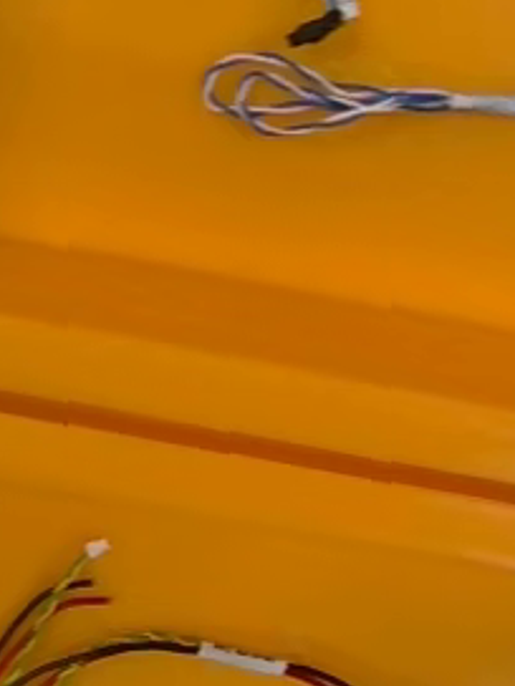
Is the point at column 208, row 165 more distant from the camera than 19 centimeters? yes
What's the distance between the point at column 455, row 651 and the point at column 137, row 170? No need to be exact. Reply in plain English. Going straight from the point at column 455, row 651 to the point at column 137, row 170 covers 16 centimeters.
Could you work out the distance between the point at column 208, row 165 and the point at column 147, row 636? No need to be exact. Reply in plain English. From the point at column 208, row 165 to the point at column 147, row 636 it is 13 centimeters.
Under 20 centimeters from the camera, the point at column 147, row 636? no
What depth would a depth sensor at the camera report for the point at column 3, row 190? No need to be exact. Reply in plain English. The estimated depth of the point at column 3, row 190 from the camera is 25 centimeters.
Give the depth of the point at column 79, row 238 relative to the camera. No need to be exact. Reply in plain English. Seen from the camera, the point at column 79, row 238 lies at a depth of 25 centimeters.
